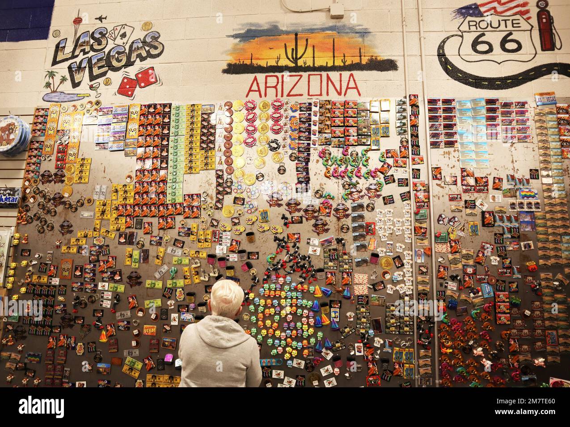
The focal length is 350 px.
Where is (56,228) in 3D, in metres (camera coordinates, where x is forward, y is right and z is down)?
(3.82, -2.48, 0.17)

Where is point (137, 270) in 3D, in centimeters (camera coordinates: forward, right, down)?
(366, -153, 60)

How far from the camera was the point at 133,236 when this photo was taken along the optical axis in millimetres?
3719

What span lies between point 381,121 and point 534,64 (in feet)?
5.60

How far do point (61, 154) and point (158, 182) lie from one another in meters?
1.21

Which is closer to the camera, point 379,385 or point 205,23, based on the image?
point 379,385

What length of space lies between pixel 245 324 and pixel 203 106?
236 cm

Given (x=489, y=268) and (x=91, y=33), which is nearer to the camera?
(x=489, y=268)

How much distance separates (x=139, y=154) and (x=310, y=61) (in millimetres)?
2132

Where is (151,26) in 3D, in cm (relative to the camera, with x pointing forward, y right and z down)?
(406, -155, -217)

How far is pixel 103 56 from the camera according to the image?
408 centimetres

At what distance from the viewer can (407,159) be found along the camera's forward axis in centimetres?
357

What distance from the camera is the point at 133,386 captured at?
3.50 metres

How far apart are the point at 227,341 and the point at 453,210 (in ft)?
8.51

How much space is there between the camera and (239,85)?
3.85 m

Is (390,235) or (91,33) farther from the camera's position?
(91,33)

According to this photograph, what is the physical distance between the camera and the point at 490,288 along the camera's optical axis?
3350 millimetres

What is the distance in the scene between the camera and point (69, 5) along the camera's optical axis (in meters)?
4.24

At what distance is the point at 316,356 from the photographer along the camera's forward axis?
3.38 m

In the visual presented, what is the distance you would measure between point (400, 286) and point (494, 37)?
284 cm

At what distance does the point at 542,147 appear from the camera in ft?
11.5
